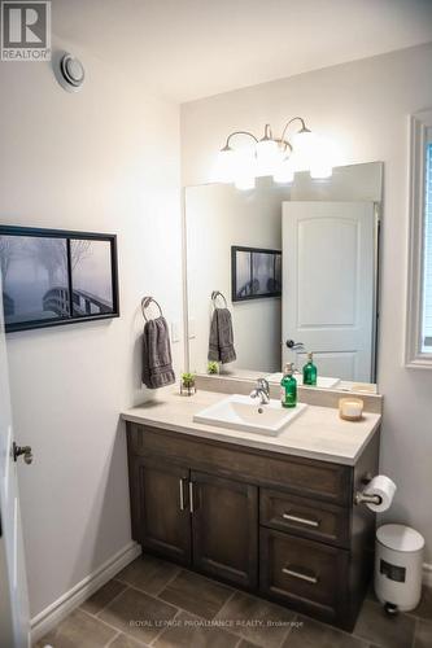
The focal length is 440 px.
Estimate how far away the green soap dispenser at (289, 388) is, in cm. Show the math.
Edges: (289, 363), (289, 408)
True size ≈ 23.2 cm
Apparent size = 408 - 363 = 45 px
Depth = focal length * true size / apparent size = 440 * 23.2 / 45 = 226.8 cm
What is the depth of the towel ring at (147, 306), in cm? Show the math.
Edges: (148, 296), (155, 318)
True size ≈ 12.9 cm
Apparent size = sqrt((155 - 148)^2 + (318 - 296)^2) = 23 px
Depth = focal length * true size / apparent size = 440 * 12.9 / 23 = 246.8 cm
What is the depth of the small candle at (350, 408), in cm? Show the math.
Edges: (338, 409), (363, 409)
True size ≈ 12.1 cm
Apparent size = 363 - 338 = 25 px
Depth = focal length * true size / apparent size = 440 * 12.1 / 25 = 213.0 cm
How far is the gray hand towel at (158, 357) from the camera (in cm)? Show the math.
Edges: (150, 319), (160, 387)
True size ≈ 37.5 cm
Apparent size = sqrt((160 - 150)^2 + (387 - 319)^2) = 69 px
Depth = focal length * true size / apparent size = 440 * 37.5 / 69 = 239.1 cm
